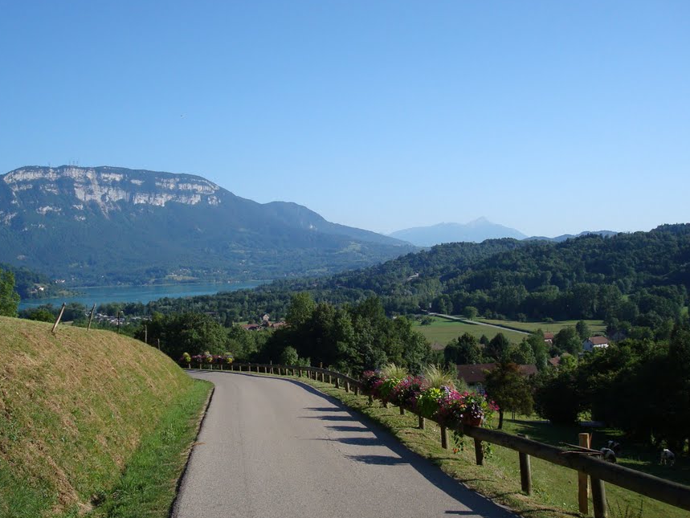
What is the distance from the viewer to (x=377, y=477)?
9.23m

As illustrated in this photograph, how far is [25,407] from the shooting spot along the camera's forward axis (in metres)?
9.07

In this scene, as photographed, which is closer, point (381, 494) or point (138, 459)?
point (381, 494)

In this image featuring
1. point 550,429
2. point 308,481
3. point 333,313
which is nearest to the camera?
point 308,481

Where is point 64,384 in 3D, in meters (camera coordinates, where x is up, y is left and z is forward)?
(-2.35, 5.24, 11.38)

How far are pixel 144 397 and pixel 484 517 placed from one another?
1203cm

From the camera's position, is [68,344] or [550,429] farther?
[550,429]

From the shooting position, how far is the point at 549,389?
197ft

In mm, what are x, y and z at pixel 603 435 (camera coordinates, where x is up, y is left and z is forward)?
(-13693, -19990, 47740)

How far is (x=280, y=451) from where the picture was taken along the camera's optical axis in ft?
37.9

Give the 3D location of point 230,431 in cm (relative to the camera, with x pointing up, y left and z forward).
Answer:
(-407, 270, 1436)

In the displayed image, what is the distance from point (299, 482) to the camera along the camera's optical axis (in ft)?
29.4

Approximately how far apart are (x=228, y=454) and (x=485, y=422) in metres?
4.73

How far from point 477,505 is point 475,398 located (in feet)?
12.1

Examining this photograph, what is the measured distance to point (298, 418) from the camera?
54.7 feet

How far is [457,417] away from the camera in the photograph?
11129 millimetres

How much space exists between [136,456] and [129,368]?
23.8ft

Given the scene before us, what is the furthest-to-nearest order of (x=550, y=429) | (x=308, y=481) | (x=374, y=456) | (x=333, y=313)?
(x=333, y=313) → (x=550, y=429) → (x=374, y=456) → (x=308, y=481)

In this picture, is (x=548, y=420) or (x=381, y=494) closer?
(x=381, y=494)

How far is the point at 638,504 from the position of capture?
15255 millimetres

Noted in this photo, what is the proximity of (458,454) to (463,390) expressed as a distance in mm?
1210

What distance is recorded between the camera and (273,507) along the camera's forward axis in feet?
25.0

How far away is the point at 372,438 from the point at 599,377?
1768 inches
